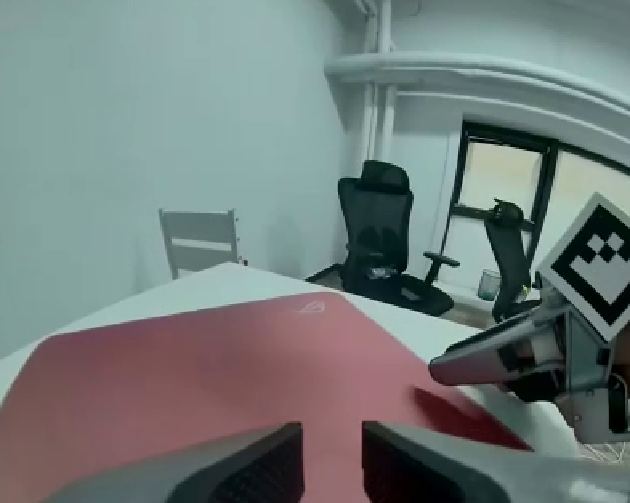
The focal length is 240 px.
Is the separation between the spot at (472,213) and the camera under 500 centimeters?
yep

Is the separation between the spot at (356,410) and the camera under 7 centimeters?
nope

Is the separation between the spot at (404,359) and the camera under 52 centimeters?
yep

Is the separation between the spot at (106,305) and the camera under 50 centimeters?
nope

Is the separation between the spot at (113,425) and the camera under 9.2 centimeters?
nope

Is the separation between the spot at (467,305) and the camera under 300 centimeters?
yep

